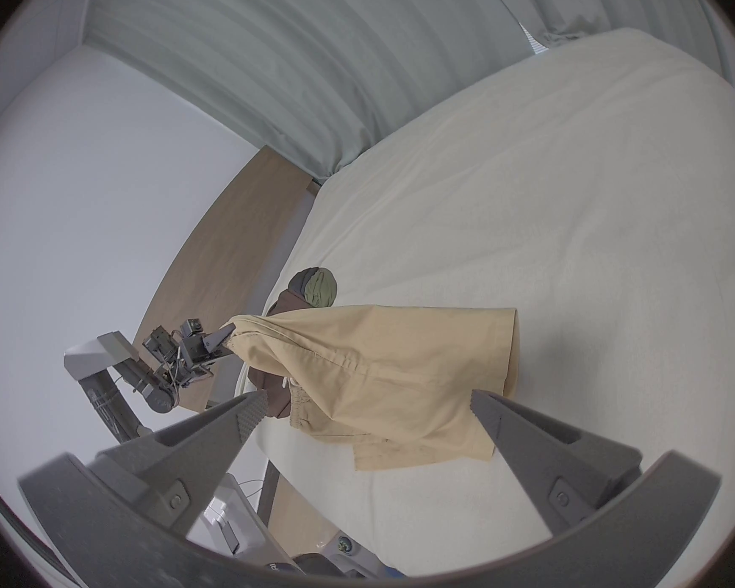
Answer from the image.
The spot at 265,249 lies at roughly 109.3 cm from the camera.
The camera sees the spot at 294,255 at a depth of 102.9 cm.
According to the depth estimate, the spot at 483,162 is 41.3 cm from the camera.
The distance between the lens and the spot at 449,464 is 22.6 cm.
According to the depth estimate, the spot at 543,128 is 31.7 cm from the camera.
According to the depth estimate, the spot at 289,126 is 104.9 cm from the camera.
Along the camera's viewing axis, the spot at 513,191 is 32.8 cm out.
